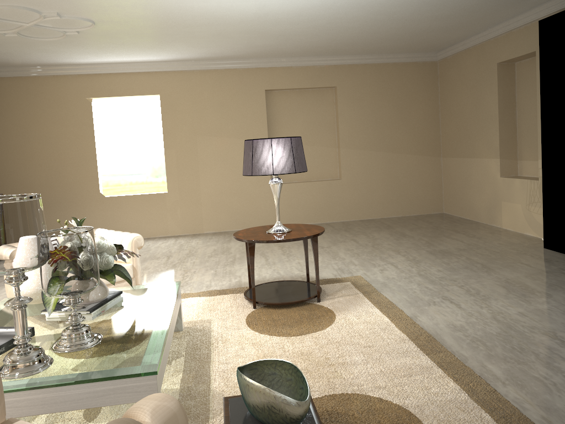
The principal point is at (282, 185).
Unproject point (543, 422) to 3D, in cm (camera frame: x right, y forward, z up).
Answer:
(101, 188, -91)

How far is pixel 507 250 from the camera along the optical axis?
4.68 metres

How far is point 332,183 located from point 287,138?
3.76m

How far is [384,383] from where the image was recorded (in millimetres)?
2242

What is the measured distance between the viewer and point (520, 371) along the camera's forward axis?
2298 millimetres

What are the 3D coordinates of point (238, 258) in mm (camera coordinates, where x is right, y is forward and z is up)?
(-462, 5087, -758)

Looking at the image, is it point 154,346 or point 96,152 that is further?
point 96,152

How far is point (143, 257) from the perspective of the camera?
17.9 ft

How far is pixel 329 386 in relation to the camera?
224 centimetres

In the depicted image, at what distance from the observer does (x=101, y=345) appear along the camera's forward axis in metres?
6.51

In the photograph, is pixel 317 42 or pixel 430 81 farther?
pixel 430 81

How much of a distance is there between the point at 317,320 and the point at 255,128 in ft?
13.6

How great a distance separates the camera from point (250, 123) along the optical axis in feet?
22.4

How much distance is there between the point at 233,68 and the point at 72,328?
5.14 metres

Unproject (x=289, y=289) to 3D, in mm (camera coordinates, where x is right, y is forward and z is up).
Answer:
(56, 3677, -776)

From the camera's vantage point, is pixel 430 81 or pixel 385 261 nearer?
pixel 385 261

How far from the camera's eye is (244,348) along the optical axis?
9.02 ft

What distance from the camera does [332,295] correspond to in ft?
11.8

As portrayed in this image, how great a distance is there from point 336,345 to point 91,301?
4.37ft

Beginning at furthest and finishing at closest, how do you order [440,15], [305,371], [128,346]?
1. [128,346]
2. [440,15]
3. [305,371]

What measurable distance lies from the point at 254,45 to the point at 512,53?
2.94 metres

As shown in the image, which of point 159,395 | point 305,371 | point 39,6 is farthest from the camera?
point 39,6

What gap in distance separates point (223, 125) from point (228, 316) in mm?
3929
